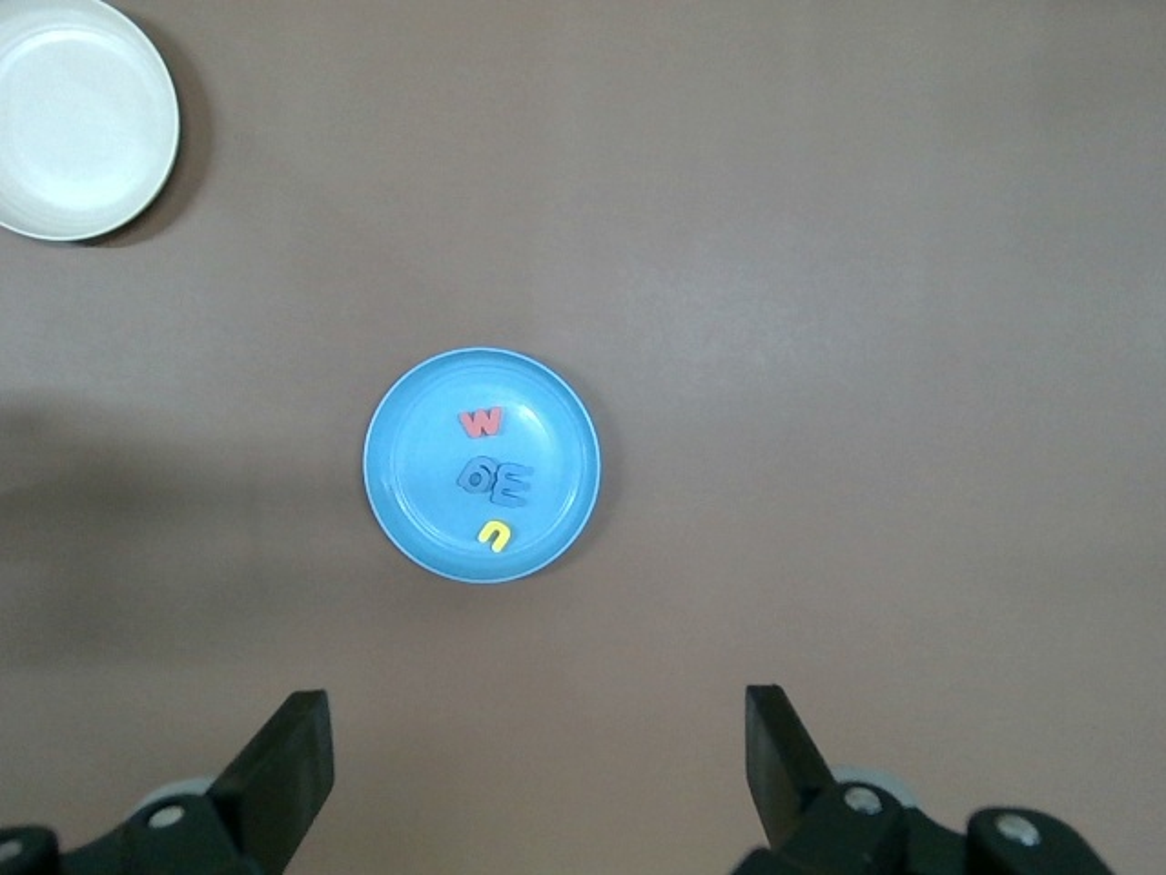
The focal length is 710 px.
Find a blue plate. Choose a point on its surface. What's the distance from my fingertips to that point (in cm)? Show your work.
Where the fingertips would meet: at (540, 697), depth ≈ 16.4 cm
Blue plate: at (410, 494), depth ≈ 60.8 cm
Ahead = object depth − fingertip depth = 60.8 − 16.4 = 44.4 cm
Right of the fingertips ≈ -14.1 cm
Down from the fingertips ≈ -1.3 cm
Distance = √(ahead² + right² + down²) = √(44.4² + (-14.1)² + (-1.3)²) = 46.6 cm
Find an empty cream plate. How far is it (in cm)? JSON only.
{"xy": [82, 119], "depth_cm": 58.4}
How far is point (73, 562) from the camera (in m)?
0.618
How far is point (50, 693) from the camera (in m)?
0.626
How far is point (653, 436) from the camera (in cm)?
61.2
